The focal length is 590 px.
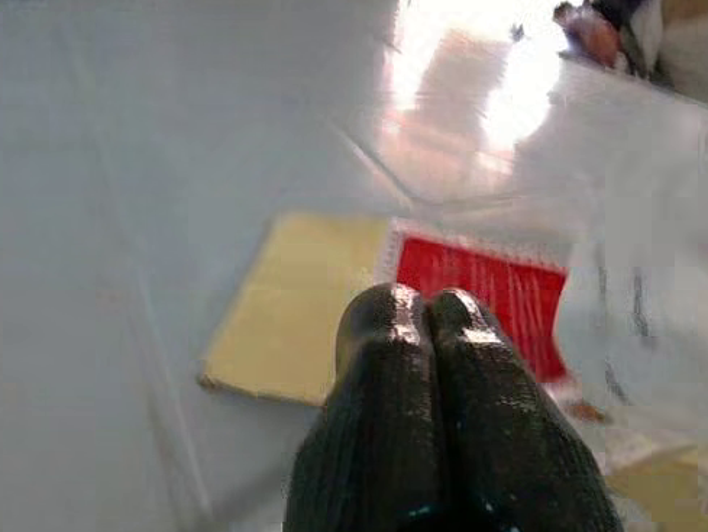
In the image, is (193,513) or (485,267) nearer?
(193,513)

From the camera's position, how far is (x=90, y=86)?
24.7cm

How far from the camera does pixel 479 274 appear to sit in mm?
171

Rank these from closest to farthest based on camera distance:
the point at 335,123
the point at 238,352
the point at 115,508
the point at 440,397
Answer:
1. the point at 440,397
2. the point at 115,508
3. the point at 238,352
4. the point at 335,123

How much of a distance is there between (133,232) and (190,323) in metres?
0.04

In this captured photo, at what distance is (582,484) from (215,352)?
97 millimetres

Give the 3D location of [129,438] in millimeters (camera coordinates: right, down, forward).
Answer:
(-44, 34, 118)

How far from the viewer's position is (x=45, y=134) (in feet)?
0.68

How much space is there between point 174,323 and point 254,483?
1.84 inches

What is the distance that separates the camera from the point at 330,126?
282mm

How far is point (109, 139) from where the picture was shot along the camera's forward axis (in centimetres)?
21.4

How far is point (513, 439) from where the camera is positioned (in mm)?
62

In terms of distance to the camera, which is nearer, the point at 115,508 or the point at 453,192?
the point at 115,508

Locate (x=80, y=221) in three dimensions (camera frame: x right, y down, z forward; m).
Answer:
(-0.078, -0.013, 0.171)

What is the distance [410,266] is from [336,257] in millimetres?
22

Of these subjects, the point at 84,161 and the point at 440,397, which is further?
the point at 84,161

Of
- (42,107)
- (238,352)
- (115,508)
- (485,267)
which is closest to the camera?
(115,508)

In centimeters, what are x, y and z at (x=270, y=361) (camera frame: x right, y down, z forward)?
(-2.0, 2.2, 14.0)

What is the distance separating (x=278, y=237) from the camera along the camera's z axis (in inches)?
7.23

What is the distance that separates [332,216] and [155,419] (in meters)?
0.10

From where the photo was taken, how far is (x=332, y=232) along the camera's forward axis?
7.51 inches

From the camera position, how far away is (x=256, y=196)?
206 mm

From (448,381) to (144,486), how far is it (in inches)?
2.73
